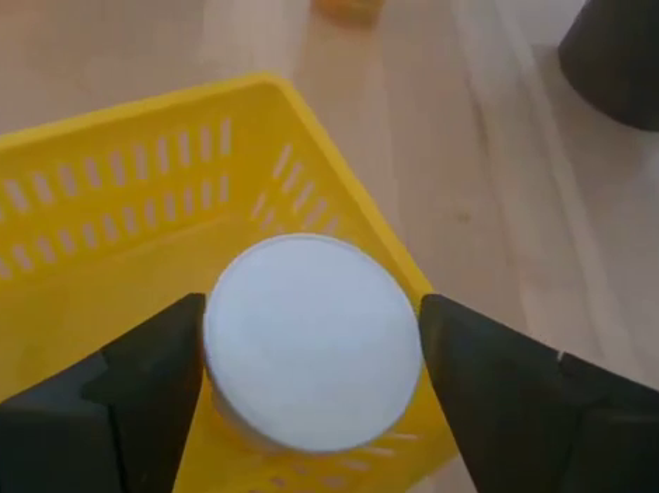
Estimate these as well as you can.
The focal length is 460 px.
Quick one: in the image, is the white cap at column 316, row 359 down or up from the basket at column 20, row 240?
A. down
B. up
A
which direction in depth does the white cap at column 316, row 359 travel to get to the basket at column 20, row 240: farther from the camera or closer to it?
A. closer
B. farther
B
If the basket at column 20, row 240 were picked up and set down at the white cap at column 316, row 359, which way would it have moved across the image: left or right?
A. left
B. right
B
